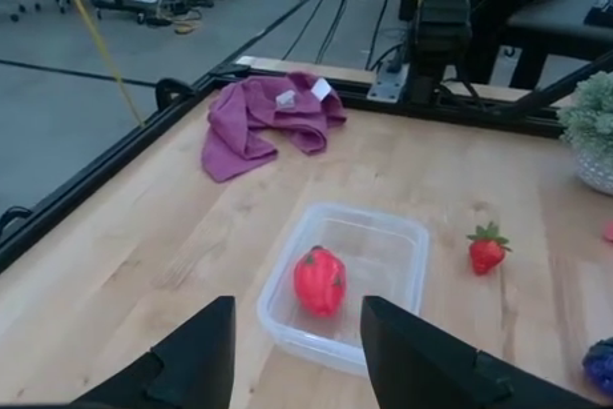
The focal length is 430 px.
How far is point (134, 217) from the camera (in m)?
0.512
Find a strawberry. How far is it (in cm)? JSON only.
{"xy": [488, 248], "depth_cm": 42.4}
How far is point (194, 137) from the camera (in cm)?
65.3
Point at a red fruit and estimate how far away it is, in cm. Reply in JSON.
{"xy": [319, 268], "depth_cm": 37.7}
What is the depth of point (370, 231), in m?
0.434
